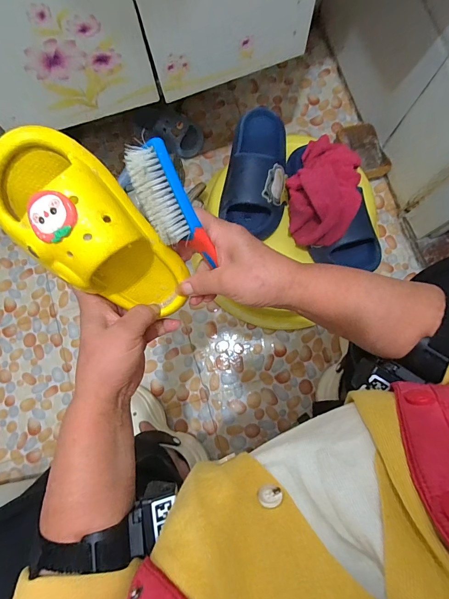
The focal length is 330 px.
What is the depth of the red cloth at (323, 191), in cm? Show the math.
Edge pixels: (323, 135), (323, 247)
Real size across the line of sight ≈ 19.8 cm
Apparent size = 247 - 135 = 112 px
Distance from the camera = focal length * real size / apparent size = 330 * 19.8 / 112 = 58.3 cm
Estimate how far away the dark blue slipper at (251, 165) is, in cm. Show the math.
Edge pixels: (272, 112), (246, 229)
Real size across the line of sight ≈ 23.1 cm
Apparent size = sqrt((272 - 246)^2 + (229 - 112)^2) = 120 px
Distance from the camera = focal length * real size / apparent size = 330 * 23.1 / 120 = 63.5 cm
